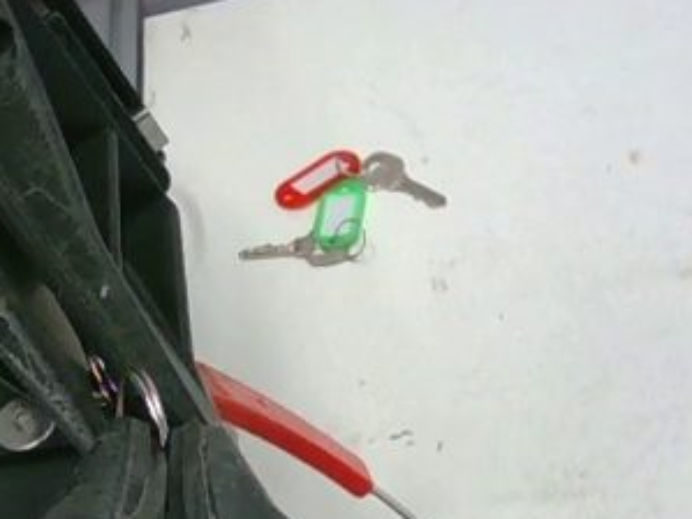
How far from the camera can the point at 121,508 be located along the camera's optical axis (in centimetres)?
10.4

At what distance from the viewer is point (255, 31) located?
0.638 m

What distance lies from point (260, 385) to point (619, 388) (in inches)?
5.70

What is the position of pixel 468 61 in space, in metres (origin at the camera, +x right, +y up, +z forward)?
(0.065, 0.109, 0.582)

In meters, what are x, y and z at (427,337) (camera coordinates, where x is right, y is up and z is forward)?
(0.033, -0.034, 0.443)

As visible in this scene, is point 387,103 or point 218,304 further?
point 387,103

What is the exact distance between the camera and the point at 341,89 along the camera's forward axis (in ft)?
1.901

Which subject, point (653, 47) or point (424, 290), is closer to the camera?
point (424, 290)

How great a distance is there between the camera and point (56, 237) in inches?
6.37

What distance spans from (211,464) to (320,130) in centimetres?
44.5

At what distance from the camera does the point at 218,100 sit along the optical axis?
0.590m

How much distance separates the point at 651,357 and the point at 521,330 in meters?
0.052

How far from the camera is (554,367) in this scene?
0.425m

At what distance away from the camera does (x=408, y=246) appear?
0.484 meters

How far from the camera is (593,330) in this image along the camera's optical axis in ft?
1.429

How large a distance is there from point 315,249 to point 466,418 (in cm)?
12.2

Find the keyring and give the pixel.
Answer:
[283, 429]
